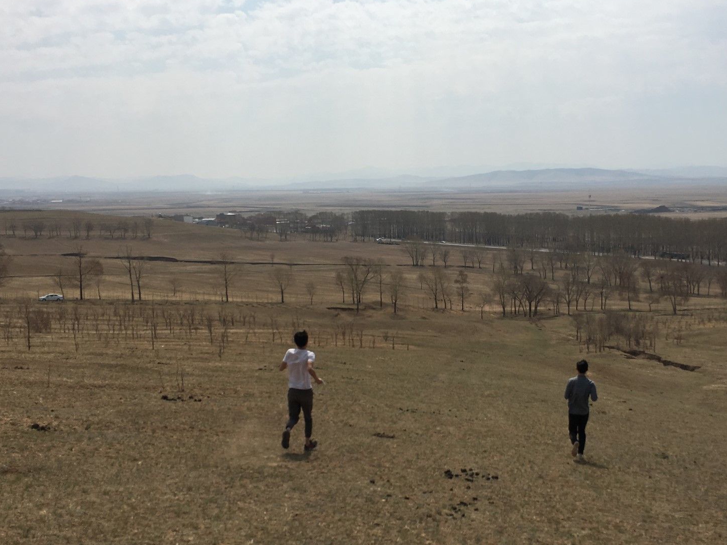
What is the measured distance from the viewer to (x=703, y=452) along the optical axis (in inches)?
742

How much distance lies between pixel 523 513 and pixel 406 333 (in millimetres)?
39860

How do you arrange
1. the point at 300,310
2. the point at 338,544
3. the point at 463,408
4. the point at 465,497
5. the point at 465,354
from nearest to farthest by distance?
the point at 338,544 < the point at 465,497 < the point at 463,408 < the point at 465,354 < the point at 300,310

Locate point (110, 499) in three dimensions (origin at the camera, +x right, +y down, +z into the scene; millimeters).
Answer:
(-4191, 3778, 11072)

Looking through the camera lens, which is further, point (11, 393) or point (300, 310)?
point (300, 310)

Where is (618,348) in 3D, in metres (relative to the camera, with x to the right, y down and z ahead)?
(19.44, 5.86, 50.31)

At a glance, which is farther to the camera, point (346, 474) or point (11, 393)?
point (11, 393)

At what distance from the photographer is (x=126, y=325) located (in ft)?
132

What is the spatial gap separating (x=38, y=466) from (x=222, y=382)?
9626 mm

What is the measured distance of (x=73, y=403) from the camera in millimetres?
17106

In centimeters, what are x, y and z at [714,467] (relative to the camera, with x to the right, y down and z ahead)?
(926, 516, 1714)

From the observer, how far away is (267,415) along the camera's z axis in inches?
696

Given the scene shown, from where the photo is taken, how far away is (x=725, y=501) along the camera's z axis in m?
14.2

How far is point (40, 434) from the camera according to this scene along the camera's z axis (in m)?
14.2

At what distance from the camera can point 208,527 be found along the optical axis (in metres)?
10.2

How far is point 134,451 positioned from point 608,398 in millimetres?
20750

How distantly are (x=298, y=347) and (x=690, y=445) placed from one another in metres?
12.8

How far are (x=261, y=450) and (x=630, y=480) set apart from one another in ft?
27.8

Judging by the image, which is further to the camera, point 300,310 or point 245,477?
point 300,310

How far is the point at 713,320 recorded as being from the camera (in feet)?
225

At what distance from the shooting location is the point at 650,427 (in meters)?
21.9

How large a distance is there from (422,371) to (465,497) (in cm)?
1690

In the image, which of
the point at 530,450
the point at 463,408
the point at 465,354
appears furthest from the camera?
the point at 465,354
